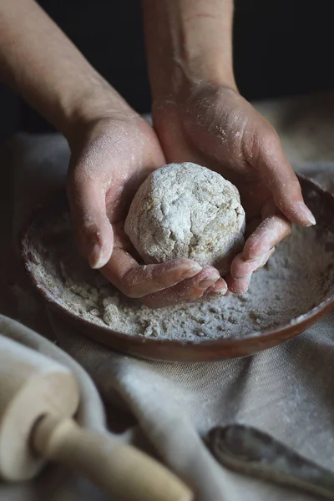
The estimated depth of the ball of dough seen at (186, 217) from the camera is 69.7 cm.
The spot at pixel (113, 194) appears at a camera distance of 73.7 cm.
The camera is separated from the spot at pixel (215, 70) by 80.5 cm.
The spot at pixel (117, 203) is at a depth of 74.5 cm.
